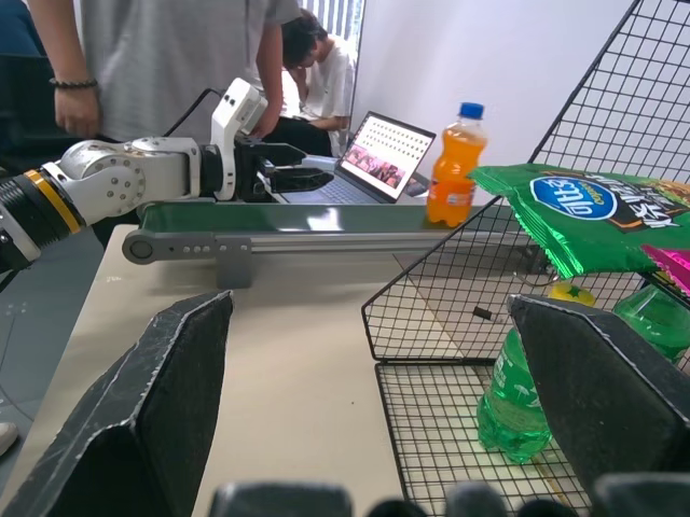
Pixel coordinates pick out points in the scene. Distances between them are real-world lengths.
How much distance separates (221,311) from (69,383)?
0.333 m

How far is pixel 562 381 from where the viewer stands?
3.20 inches

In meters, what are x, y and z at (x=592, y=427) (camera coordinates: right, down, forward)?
(0.044, 0.030, 0.073)

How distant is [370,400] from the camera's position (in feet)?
1.231

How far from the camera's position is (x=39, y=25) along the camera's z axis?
77.6cm

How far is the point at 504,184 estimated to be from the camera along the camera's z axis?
275 mm

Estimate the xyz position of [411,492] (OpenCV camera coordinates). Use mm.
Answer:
(52, 172, 307)

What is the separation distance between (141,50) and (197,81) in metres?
0.121

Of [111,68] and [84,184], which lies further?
[111,68]

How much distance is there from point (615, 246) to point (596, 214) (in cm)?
3.6

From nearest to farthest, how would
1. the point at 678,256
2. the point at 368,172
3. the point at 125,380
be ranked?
1. the point at 125,380
2. the point at 678,256
3. the point at 368,172

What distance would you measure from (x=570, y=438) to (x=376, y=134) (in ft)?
3.773

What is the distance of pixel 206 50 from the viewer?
0.903m

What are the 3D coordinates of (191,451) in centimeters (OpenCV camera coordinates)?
(-2.5, 3.3, 7.2)

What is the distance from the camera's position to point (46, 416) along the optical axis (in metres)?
0.312

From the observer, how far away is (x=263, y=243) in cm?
47.9

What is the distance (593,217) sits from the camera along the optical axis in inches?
9.77

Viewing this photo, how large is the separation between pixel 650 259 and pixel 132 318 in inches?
16.86

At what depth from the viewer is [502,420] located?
322 millimetres

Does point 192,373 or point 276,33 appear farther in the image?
point 276,33

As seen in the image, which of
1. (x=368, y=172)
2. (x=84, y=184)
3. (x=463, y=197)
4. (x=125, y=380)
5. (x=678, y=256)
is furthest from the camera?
(x=368, y=172)

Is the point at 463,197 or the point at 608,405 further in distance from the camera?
the point at 463,197

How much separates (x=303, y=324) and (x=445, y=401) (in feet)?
0.529
